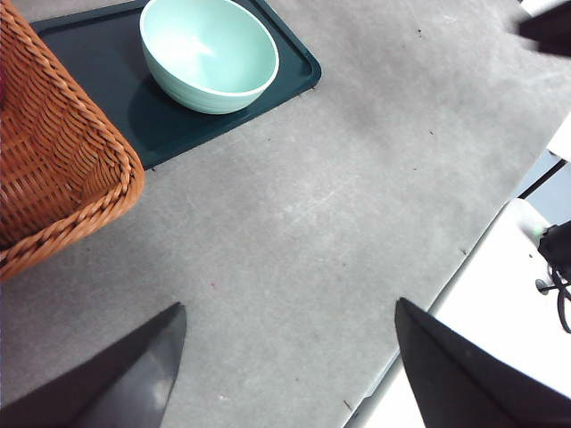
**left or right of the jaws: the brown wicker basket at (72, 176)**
Left.

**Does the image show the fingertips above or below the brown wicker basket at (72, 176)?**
Below.

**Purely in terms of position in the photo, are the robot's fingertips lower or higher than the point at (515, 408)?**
Higher.

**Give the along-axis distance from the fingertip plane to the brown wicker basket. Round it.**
18 centimetres.

